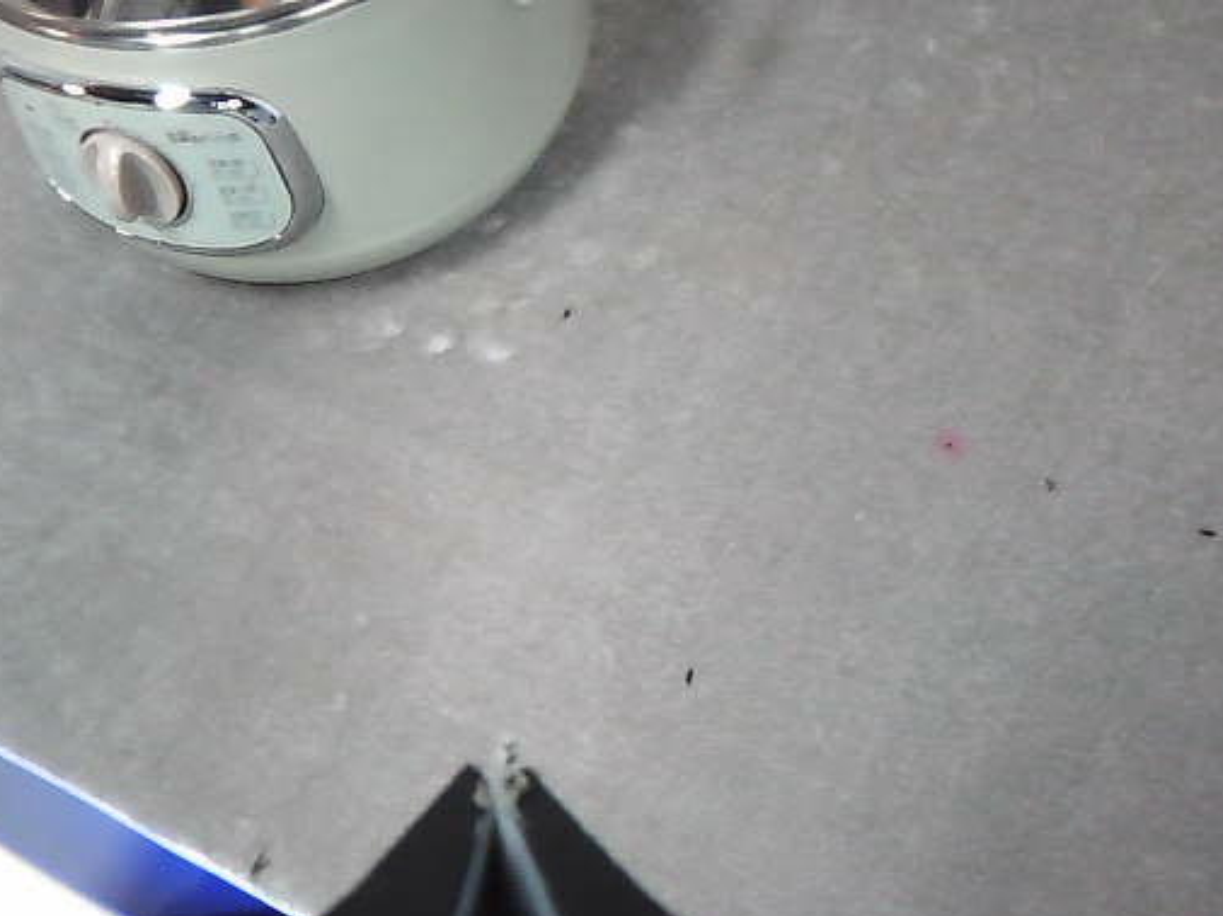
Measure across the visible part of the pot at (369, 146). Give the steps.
Actual size ≈ 20.3 cm
Edge pixels: (25, 142), (548, 142)
Size in the image = 548 - 25 = 523 px
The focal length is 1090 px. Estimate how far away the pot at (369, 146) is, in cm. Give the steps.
Distance = focal length · actual size / size in the image = 1090 · 20.3 / 523 = 42.3 cm
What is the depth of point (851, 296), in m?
0.435
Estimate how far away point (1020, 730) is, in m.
0.358
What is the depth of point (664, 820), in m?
0.361
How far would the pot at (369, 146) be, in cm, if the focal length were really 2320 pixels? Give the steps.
Distance = focal length · actual size / size in the image = 2320 · 20.3 / 523 = 90.0 cm
